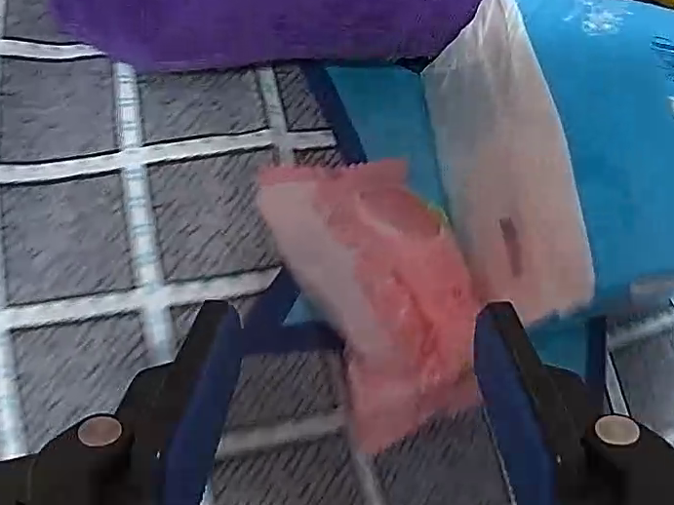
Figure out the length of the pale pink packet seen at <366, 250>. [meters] 0.064
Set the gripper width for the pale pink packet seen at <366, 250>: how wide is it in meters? 0.037
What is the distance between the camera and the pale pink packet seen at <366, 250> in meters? 0.139
